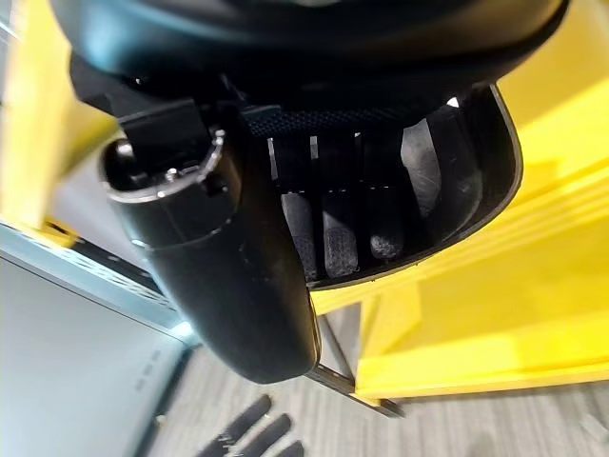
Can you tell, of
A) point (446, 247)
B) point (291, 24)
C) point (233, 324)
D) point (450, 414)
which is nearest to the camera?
point (291, 24)

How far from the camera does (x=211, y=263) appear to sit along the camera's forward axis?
2.31 inches

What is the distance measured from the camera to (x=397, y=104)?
61 millimetres

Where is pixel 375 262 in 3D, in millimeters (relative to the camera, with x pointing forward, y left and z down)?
(105, -26, 9)

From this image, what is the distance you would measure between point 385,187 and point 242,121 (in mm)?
66

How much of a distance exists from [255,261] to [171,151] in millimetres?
27

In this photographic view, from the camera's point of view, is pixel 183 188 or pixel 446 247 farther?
pixel 446 247

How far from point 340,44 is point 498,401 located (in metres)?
0.739

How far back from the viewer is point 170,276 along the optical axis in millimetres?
60

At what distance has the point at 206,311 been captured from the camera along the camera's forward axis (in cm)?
6.5

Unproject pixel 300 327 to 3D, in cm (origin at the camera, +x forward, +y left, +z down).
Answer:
(7.6, 0.1, 2.4)

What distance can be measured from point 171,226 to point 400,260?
76 millimetres

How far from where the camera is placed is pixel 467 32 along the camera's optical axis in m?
0.048

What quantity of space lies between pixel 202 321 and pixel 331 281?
0.050 metres

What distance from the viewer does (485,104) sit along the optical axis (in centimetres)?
11.4

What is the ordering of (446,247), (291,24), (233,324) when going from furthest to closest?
(446,247), (233,324), (291,24)

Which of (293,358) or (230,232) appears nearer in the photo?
(230,232)

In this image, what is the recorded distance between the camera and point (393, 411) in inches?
28.48

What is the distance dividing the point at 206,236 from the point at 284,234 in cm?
1.9

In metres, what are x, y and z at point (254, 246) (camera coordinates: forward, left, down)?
(0.060, 0.010, 0.002)

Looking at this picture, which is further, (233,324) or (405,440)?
(405,440)

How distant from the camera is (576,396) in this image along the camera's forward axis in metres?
0.482

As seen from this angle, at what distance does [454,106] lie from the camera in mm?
123
